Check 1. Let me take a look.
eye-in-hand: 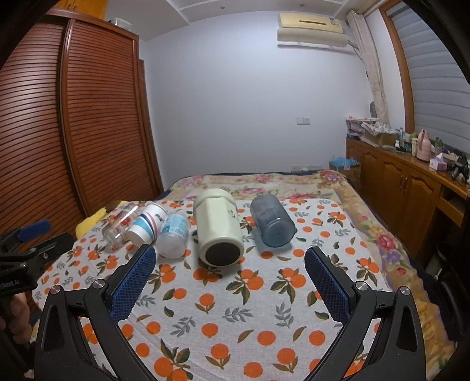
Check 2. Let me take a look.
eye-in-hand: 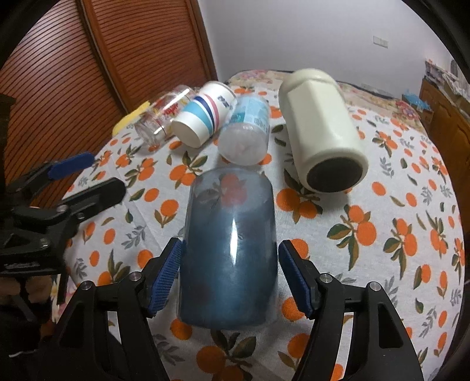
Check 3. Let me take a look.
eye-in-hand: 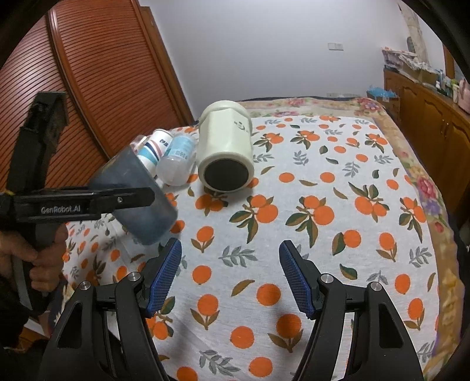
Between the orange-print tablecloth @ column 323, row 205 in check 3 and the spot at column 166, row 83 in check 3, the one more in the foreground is the orange-print tablecloth @ column 323, row 205 in check 3.
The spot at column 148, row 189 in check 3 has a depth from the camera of 15 centimetres.
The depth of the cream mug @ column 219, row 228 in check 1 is 27 centimetres.
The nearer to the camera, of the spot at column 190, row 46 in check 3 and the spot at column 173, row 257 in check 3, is the spot at column 173, row 257 in check 3.
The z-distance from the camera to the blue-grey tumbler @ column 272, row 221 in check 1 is 30 centimetres.
